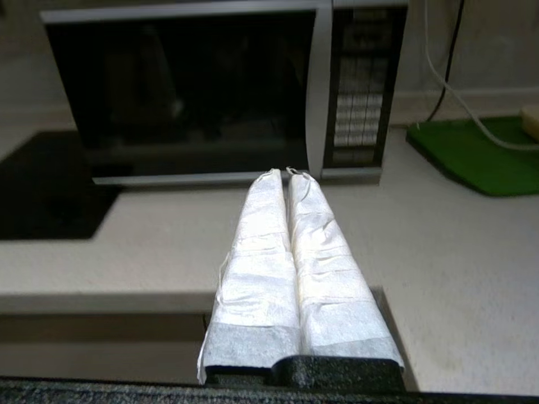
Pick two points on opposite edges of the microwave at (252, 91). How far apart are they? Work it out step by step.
True size ≈ 47.4 cm
Edges: (65, 94), (393, 89)
Size in pixels = √((393 - 65)² + (94 - 89)²) = 328 px
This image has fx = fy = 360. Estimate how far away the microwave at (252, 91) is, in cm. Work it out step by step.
Depth = focal length · true size / size in pixels = 360 · 47.4 / 328 = 52.0 cm
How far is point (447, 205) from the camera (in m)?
0.548
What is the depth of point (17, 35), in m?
0.841
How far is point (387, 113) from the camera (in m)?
0.530
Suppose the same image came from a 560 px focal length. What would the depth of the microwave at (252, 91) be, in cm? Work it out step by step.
Depth = focal length · true size / size in pixels = 560 · 47.4 / 328 = 80.9 cm
